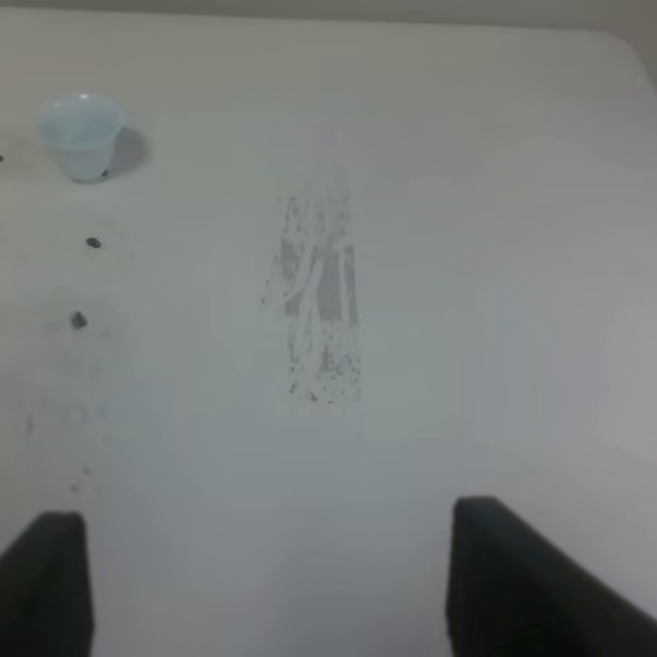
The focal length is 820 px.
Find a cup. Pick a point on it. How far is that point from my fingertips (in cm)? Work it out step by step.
Where the fingertips would meet: pixel (261, 545), depth ≈ 12.0 cm
Cup: pixel (78, 123), depth ≈ 54.8 cm
Ahead = object depth - fingertip depth = 54.8 - 12.0 = 42.8 cm
Right of the fingertips ≈ -10.5 cm
Down from the fingertips ≈ -17.0 cm
Total distance = sqrt(ahead^2 + right^2 + down^2) = sqrt(42.8^2 + (-10.5)^2 + (-17.0)^2) = 47.2 cm
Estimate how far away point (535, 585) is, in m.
0.090
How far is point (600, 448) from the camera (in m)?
0.430
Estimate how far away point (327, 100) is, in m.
0.622
